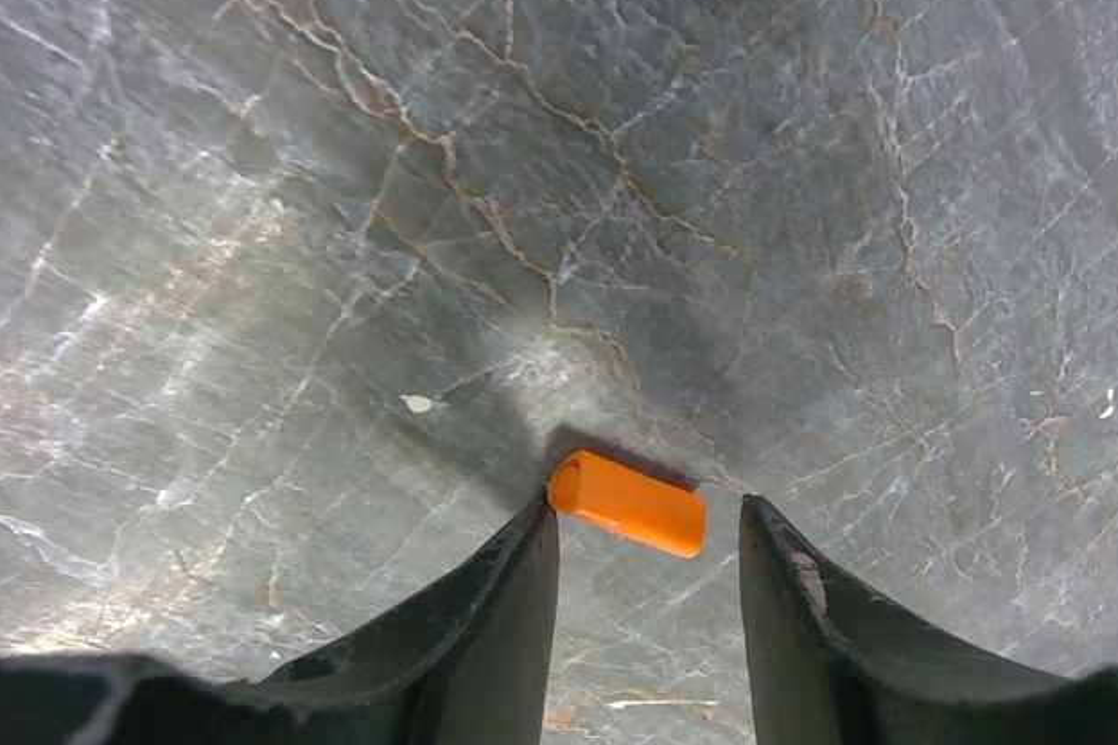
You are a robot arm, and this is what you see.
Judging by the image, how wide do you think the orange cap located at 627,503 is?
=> 12 mm
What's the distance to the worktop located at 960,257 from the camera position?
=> 138 mm
